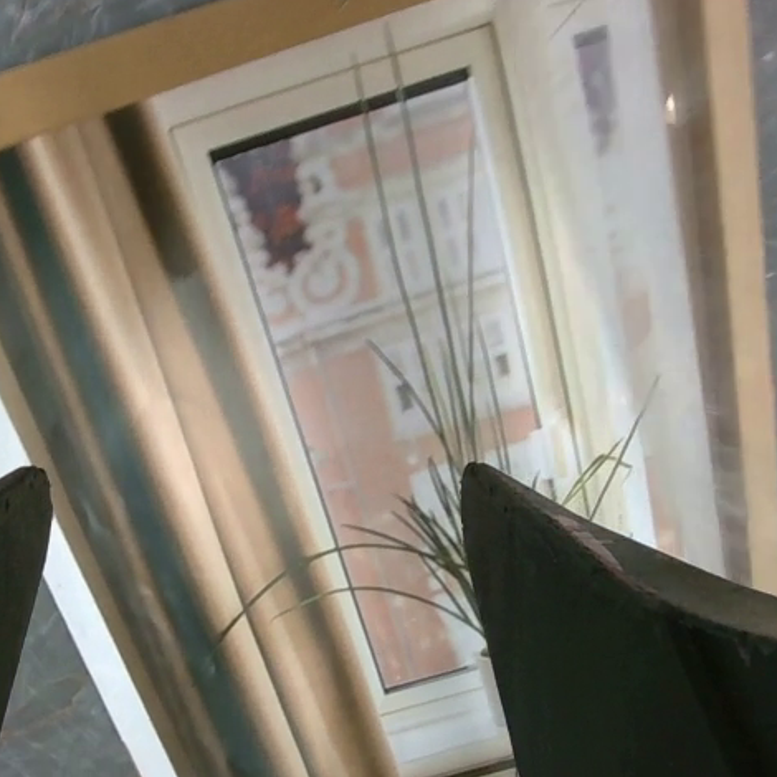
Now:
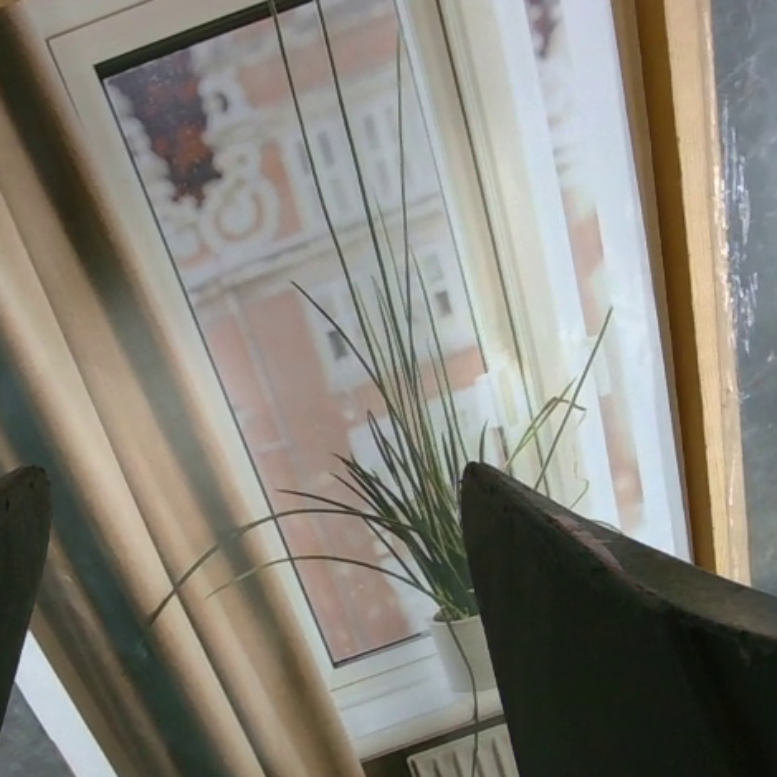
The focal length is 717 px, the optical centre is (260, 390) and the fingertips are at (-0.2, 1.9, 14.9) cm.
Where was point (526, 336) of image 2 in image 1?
[577, 397]
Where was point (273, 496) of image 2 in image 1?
[338, 530]
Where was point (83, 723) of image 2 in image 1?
[152, 728]
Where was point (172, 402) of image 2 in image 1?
[254, 441]
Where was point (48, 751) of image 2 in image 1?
[119, 752]
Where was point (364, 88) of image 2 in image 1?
[440, 175]
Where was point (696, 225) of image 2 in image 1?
[742, 304]
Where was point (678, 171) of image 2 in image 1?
[724, 254]
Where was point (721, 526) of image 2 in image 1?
[760, 581]
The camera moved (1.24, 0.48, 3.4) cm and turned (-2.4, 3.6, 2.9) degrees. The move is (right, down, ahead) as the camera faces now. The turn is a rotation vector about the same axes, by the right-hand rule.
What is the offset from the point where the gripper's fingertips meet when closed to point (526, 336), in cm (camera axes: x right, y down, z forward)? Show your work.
Match in image 1: (577, 397)
Lens distortion: small
Without the rotation = (577, 397) rotated by (2.4, -3.6, -2.9) degrees = (524, 353)
Shift in y = 353 - 336 = 17 px
Pixels from centre = 353 - 390 = -37 px
Depth = (focal length * move down - pixels from centre * move ahead) / shift = (717 * 0.48 - (-37) * 3.4) / 17 = (344.16 - (-125.8)) / 17 = 469.96 / 17 = 27.6 cm
Right of the camera = (x - centre x) * depth / focal length = (526 - 260) * 27.6 / 717 = 10.2 cm
Down from the camera = (y - centre y) * depth / focal length = (336 - 390) * 27.6 / 717 = -2.1 cm
Offset = (right, down, depth) - fingertips = (10.2, -2.1, 27.6) - (-0.2, 1.9, 14.9) = (10.4, -4.0, 12.7) cm
Between the fingers? no
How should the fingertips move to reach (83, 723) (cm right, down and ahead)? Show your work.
Match in image 1: (152, 728)
Lens distortion: small
Without the rotation = (152, 728) rotated by (2.4, -3.6, -2.9) degrees = (124, 701)
Shift in x = 124 - 83 = 41 px
Pixels from centre = 124 - 260 = -136 px
Depth = (focal length * move right - pixels from centre * move ahead) / shift = (717 * 1.24 - (-136) * 3.4) / 41 = (889.08 - (-462.4)) / 41 = 1351.48 / 41 = 33.0 cm
Right of the camera = (x - centre x) * depth / focal length = (83 - 260) * 33.0 / 717 = -8.1 cm
Down from the camera = (y - centre y) * depth / focal length = (723 - 390) * 33.0 / 717 = 15.3 cm
Offset = (right, down, depth) - fingertips = (-8.1, 15.3, 33.0) - (-0.2, 1.9, 14.9) = (-7.9, 13.4, 18.1) cm
Between the fingers? no
